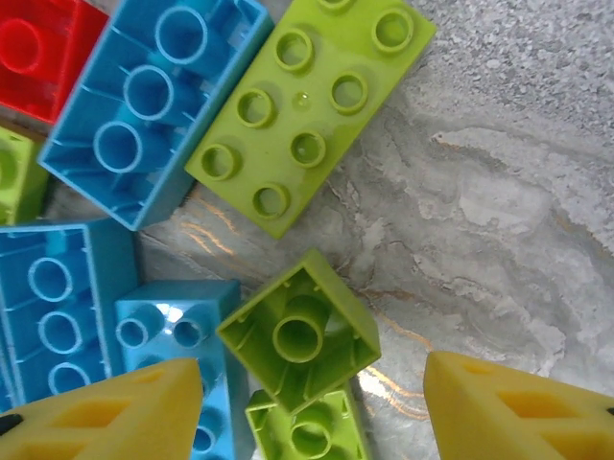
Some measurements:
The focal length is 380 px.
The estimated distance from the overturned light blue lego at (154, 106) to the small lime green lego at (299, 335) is 0.074m.
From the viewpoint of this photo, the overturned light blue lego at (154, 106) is 0.099m away.
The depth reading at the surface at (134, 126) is 0.095m.
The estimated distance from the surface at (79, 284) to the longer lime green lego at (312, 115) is 0.082m.
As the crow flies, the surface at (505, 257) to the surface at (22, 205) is 0.150m.
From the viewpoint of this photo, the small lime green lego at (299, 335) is 0.106m away.
